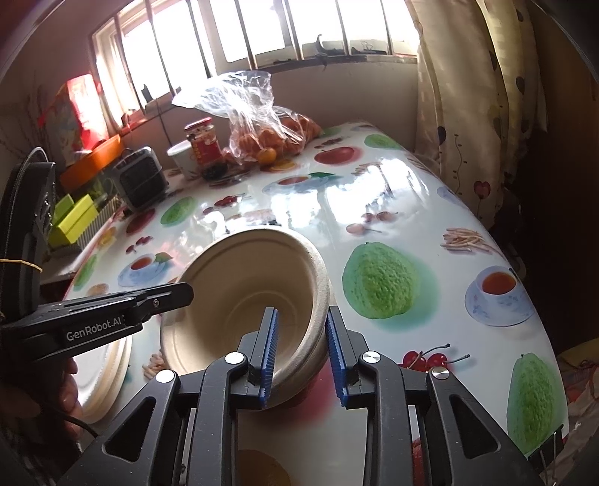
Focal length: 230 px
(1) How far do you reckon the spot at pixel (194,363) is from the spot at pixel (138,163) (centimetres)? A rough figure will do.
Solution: Approx. 48 centimetres
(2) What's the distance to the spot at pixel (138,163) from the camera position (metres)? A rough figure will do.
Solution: Approx. 0.40 metres
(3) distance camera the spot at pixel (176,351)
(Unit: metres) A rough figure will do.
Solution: Approx. 0.14 metres
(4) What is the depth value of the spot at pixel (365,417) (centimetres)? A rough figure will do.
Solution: Approx. 13 centimetres
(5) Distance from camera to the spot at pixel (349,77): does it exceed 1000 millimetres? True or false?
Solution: False
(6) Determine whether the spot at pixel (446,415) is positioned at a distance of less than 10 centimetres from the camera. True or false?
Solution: True
